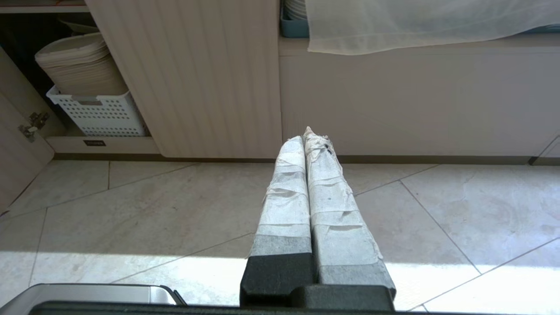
What's the distance to the floor tiles at (175, 210) from the camera position (centimetres)? Answer in JSON.
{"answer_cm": 84.5}
How far back from the lens is the spot at (182, 146) (centimetres)? Answer in JSON.
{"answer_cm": 89.0}
Report the depth value at the spot at (418, 68). [centimetres] Answer in JSON.
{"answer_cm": 66.0}
